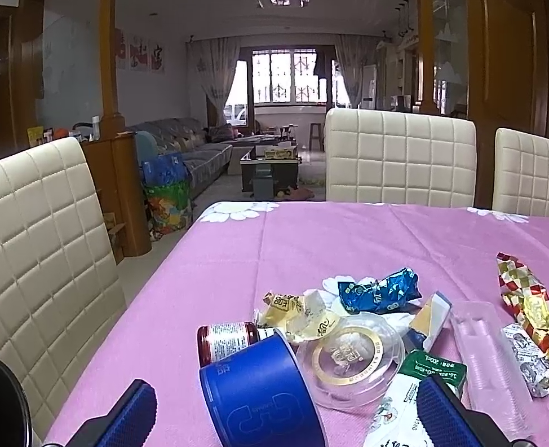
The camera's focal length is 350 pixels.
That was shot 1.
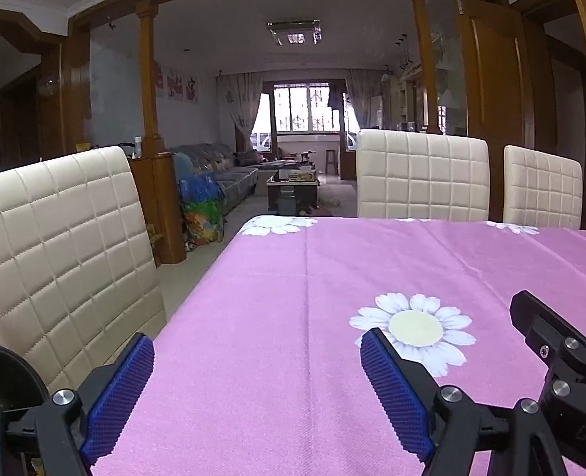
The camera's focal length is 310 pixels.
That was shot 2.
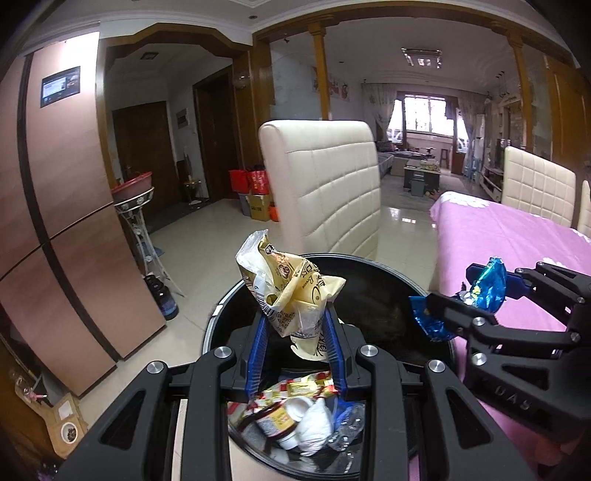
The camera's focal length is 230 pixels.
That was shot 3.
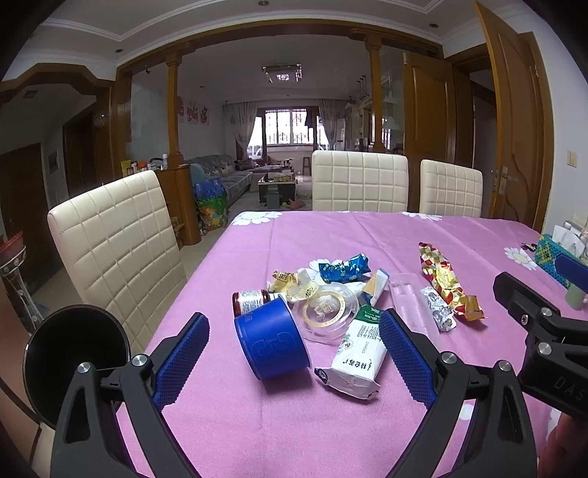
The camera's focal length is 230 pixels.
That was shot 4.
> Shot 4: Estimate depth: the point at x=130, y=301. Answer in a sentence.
The point at x=130, y=301 appears at a camera distance of 0.431 meters.
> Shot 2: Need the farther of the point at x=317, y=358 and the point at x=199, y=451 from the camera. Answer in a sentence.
Comparing the point at x=199, y=451 and the point at x=317, y=358, the more distant object is the point at x=317, y=358.
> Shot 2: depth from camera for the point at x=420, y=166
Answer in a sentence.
Along the camera's viewing axis, the point at x=420, y=166 is 0.735 meters out.
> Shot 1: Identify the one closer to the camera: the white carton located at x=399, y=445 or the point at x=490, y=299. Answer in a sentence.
Of the white carton located at x=399, y=445 and the point at x=490, y=299, the lower depth value goes to the white carton located at x=399, y=445.
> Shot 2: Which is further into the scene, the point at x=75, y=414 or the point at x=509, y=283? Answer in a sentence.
Between the point at x=75, y=414 and the point at x=509, y=283, the greater distance from the camera belongs to the point at x=509, y=283.
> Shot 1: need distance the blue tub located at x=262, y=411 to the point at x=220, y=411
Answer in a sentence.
A straight line from the blue tub located at x=262, y=411 to the point at x=220, y=411 would be 0.023 meters long.
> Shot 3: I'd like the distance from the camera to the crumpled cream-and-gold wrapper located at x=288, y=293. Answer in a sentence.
The range from the camera to the crumpled cream-and-gold wrapper located at x=288, y=293 is 0.107 meters.
